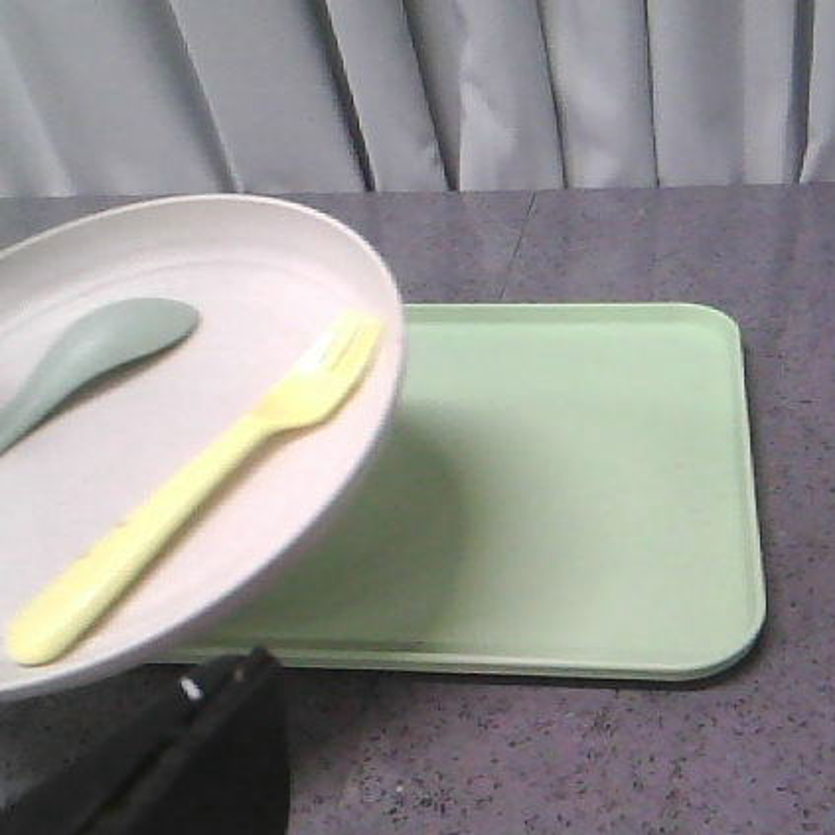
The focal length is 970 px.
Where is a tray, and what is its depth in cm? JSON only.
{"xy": [549, 518], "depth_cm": 41.8}
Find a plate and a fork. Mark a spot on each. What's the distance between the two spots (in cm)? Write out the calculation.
Plate: at (267, 267), depth ≈ 40.2 cm
Fork: at (58, 616), depth ≈ 29.6 cm
Offset across the image ≈ 12.9 cm
Depth offset = 40.2 − 29.6 = 10.6 cm
Total distance = √(offset across the image² + depth offset²) = √(12.9² + 10.6²) = 16.7 cm
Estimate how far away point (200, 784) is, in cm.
9.3
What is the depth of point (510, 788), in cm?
31.6
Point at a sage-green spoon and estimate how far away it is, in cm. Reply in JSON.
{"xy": [127, 330], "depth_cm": 38.5}
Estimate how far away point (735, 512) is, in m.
0.413
